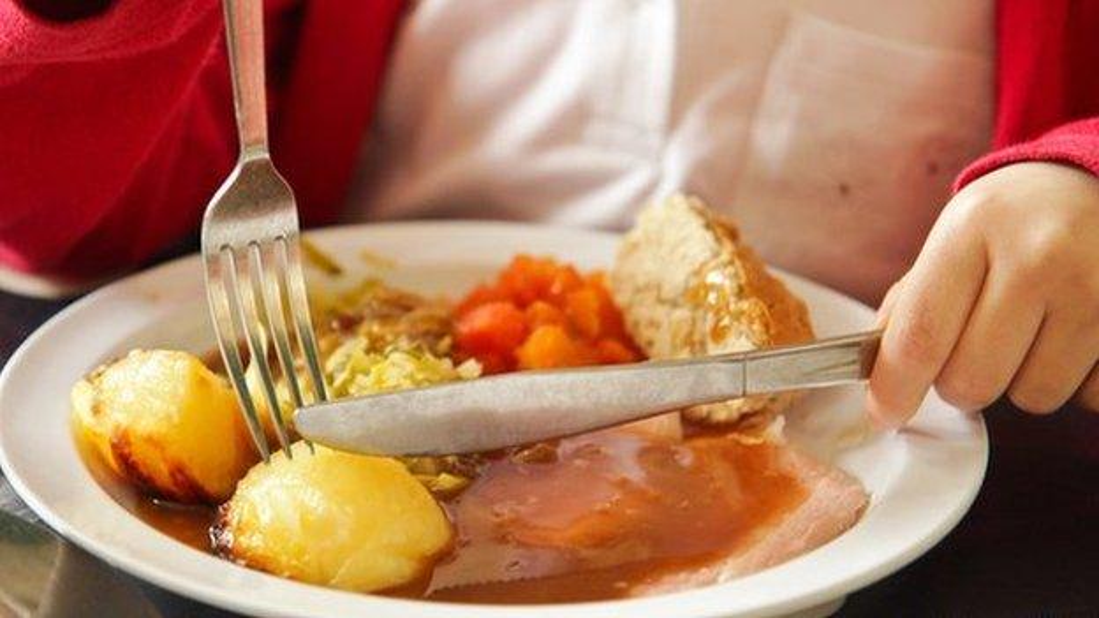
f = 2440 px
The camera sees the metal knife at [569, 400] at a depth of 607 mm.
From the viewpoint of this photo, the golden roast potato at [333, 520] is 574 mm away.
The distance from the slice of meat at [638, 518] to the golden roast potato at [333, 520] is 80 mm.
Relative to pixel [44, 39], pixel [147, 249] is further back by 127 mm.
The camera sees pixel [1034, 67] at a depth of 728 mm.
